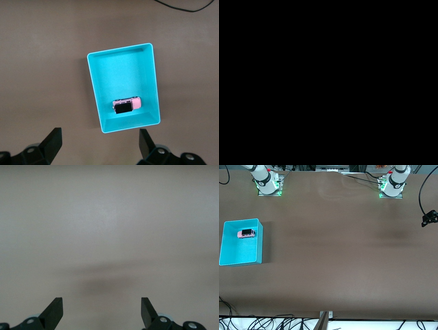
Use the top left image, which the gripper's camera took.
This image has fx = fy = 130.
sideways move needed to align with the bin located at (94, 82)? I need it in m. left 0.047 m
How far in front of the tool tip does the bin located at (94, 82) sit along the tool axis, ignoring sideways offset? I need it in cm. about 34.7 cm
